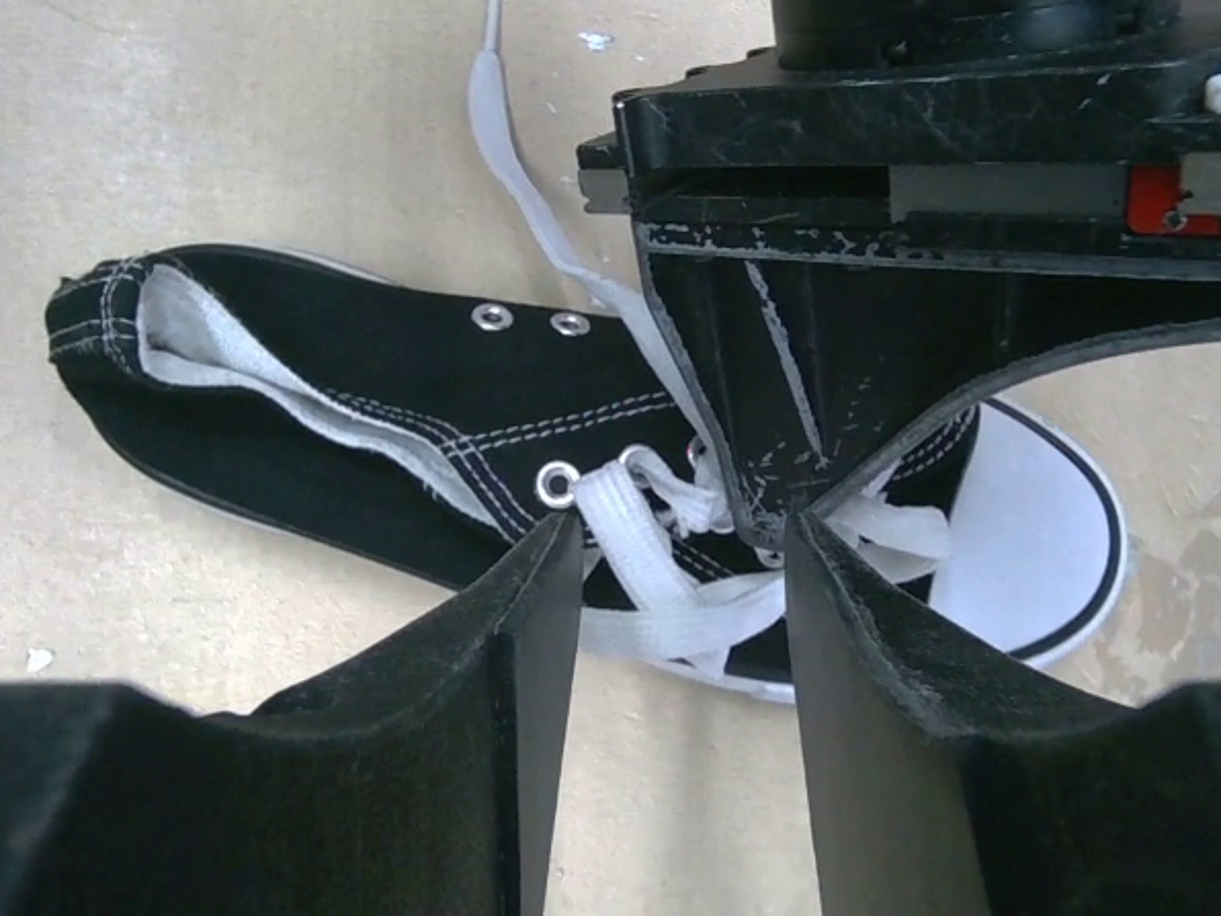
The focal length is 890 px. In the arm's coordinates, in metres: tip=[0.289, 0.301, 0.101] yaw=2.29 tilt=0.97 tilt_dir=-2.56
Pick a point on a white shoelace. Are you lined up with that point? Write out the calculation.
White shoelace: at (689, 623)
Going straight down, the gripper lands at: (649, 521)
Gap right in the image ≈ 0.008 m
Gap up in the image ≈ -0.021 m
Image right, in the arm's axes = (cos(yaw), sin(yaw)) = (cos(2.29), sin(2.29)) = (-0.659, 0.752)
Image up, in the arm's axes = (-sin(yaw), cos(yaw)) = (-0.752, -0.659)
Move = gap right × image right + gap up × image up = 0.008 × (-0.659, 0.752) + (-0.021) × (-0.752, -0.659) = (0.011, 0.020) m
New position = tip + move = (0.289, 0.301) + (0.011, 0.020) = (0.300, 0.321) m
Length of the move = √(0.011² + 0.020²) = 0.023 m
Lined up (within 0.02 m)? 0.023 ≥ 0.02, so no
